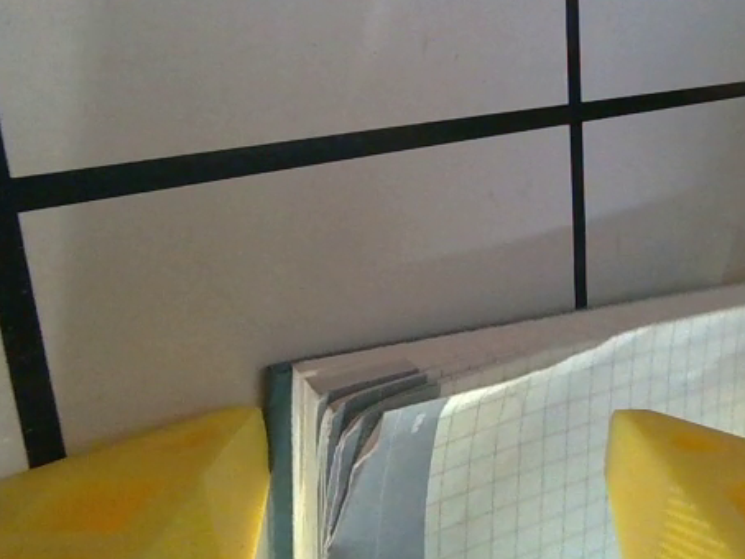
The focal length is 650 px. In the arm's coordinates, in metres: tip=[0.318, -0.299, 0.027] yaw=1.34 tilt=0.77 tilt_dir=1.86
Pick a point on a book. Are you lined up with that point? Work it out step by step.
Book: at (439, 461)
Spot straight below the gripper: (437, 439)
Offset right in the image ~ 0.000 m
Offset up in the image ~ -0.003 m
Image right, in the arm's axes = (cos(yaw), sin(yaw)) = (cos(1.34), sin(1.34)) = (0.229, 0.973)
Image up, in the arm's axes = (-sin(yaw), cos(yaw)) = (-0.973, 0.229)
Move = offset right * image right + offset up * image up = 0.000 * (0.229, 0.973) + (-0.003) * (-0.973, 0.229) = (0.003, -0.001) m
New position = tip + move = (0.318, -0.299) + (0.003, -0.001) = (0.321, -0.300) m
Distance to move = sqrt(0.003**2 + (-0.001)**2) = 0.003 m
Lined up (within 0.02 m)? 0.003 < 0.02, so yes
